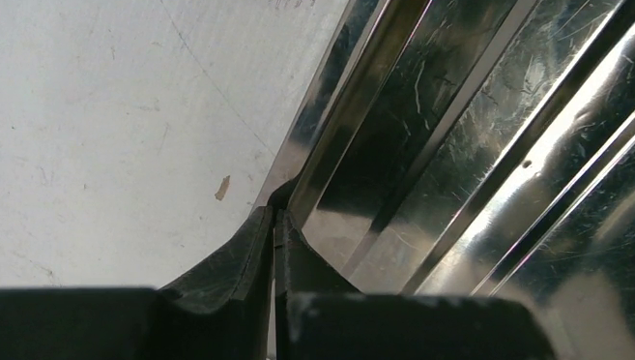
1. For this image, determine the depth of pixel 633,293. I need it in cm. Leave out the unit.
14.0
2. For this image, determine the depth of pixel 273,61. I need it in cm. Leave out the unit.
14.0
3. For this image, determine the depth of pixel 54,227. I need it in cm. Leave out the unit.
20.0
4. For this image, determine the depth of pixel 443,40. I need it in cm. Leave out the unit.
12.4
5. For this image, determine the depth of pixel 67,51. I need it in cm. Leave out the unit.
15.8
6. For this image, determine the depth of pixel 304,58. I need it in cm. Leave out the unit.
13.7
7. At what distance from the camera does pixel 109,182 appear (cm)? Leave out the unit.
17.9
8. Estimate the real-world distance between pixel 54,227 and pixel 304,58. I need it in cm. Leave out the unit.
15.6
